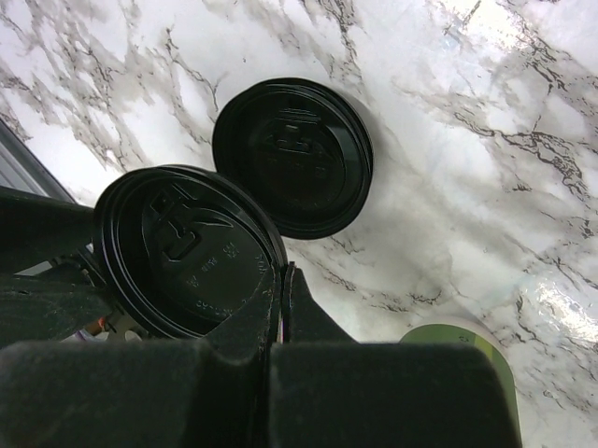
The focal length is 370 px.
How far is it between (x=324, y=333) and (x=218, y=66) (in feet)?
0.697

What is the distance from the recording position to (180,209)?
157 millimetres

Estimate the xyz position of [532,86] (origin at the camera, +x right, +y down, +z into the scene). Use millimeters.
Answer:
(103, -62, 162)

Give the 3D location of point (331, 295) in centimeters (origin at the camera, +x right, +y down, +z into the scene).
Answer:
(2.1, 4.9, 25.8)

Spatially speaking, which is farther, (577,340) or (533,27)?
(577,340)

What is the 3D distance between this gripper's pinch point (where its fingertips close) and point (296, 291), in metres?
0.037

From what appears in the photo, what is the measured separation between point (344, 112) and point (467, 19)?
0.068 metres

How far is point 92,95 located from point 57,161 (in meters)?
0.108

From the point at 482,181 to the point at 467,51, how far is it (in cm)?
6.2

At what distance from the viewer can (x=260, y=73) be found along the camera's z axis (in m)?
0.226

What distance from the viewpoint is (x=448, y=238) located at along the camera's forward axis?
203 millimetres

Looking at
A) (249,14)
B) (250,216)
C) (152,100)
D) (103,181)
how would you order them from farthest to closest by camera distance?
(103,181) > (152,100) > (249,14) > (250,216)

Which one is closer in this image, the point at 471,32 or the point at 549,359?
the point at 471,32

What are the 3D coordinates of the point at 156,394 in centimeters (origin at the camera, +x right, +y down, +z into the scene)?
(-1.2, 1.4, 3.1)

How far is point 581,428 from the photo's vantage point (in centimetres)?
20.2

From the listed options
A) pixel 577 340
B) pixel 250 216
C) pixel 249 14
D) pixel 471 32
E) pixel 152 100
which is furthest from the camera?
pixel 152 100

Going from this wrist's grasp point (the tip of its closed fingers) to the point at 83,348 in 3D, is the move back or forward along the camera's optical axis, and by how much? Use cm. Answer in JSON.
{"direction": "back", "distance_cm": 11.5}

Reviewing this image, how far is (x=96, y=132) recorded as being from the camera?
12.87 inches

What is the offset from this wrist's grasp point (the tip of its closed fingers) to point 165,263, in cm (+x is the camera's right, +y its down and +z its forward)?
(-5.8, -0.2, 2.4)

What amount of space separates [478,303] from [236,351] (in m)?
0.180

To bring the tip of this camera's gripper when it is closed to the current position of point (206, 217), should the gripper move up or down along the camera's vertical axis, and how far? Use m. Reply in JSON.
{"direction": "up", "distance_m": 0.023}

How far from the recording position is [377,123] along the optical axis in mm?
201

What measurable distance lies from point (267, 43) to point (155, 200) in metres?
0.121

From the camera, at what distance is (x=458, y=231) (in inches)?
7.84

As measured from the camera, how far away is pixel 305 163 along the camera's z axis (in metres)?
0.211

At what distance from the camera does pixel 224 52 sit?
23.4 centimetres
